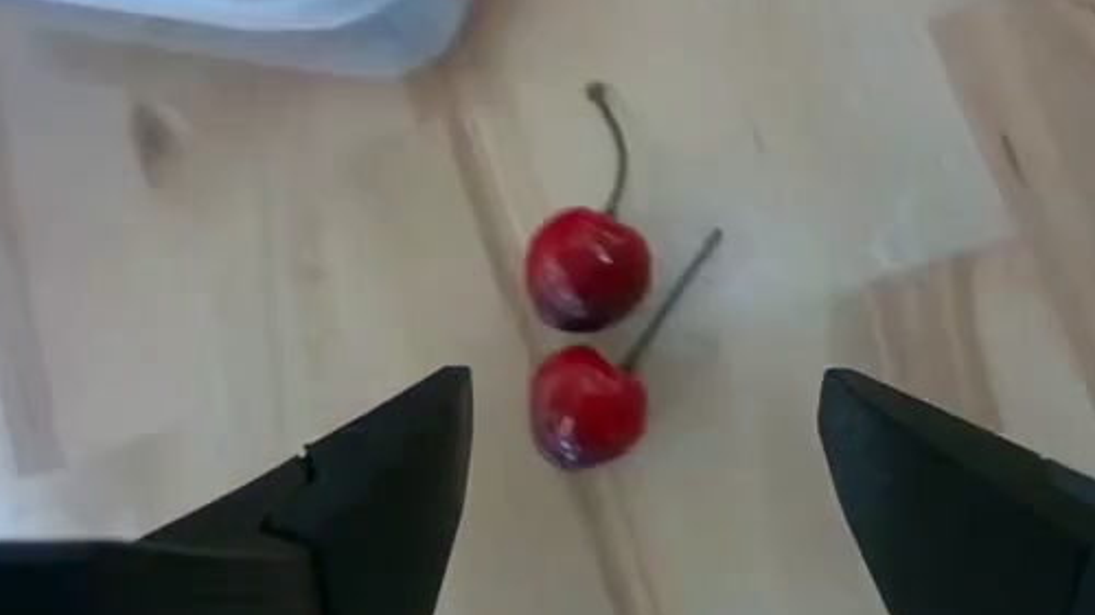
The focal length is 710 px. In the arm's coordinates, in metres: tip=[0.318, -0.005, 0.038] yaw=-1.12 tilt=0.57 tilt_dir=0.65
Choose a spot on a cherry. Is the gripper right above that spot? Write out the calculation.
Cherry: at (590, 254)
Going straight down, the gripper lands at: (658, 403)
Gap right in the picture ≈ -0.012 m
Gap up in the picture ≈ 0.028 m
Picture right, in the arm's axes = (cos(yaw), sin(yaw)) = (cos(-1.12), sin(-1.12)) = (0.436, -0.900)
Picture up, in the arm's axes = (-sin(yaw), cos(yaw)) = (0.900, 0.436)
Move = gap right × picture right + gap up × picture up = -0.012 × (0.436, -0.900) + 0.028 × (0.900, 0.436) = (0.020, 0.023) m
New position = tip + move = (0.318, -0.005) + (0.020, 0.023) = (0.338, 0.018) m
Distance to move = √(0.020² + 0.023²) = 0.030 m
Lined up (within 0.02 m)? 0.030 ≥ 0.02, so no
